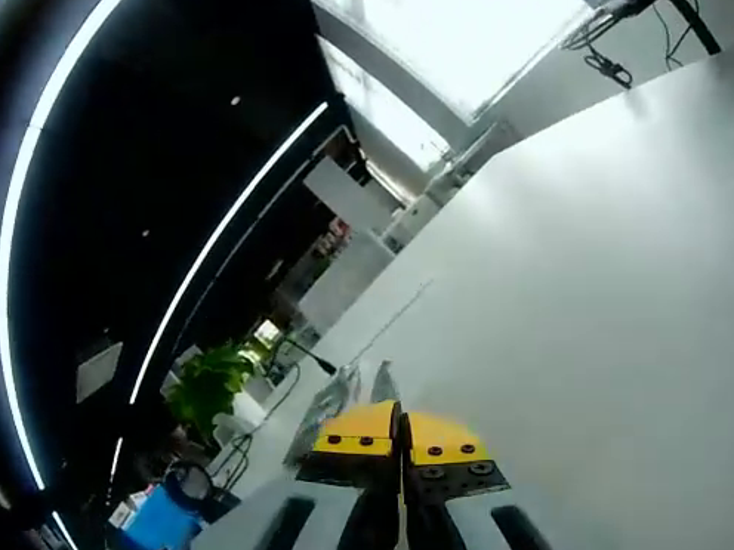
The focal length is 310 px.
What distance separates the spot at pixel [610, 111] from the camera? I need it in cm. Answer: 30.5 cm
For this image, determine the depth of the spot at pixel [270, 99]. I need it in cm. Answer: 284.3 cm
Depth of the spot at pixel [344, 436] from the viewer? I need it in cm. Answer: 8.9 cm
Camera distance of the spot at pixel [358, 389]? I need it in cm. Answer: 38.5 cm
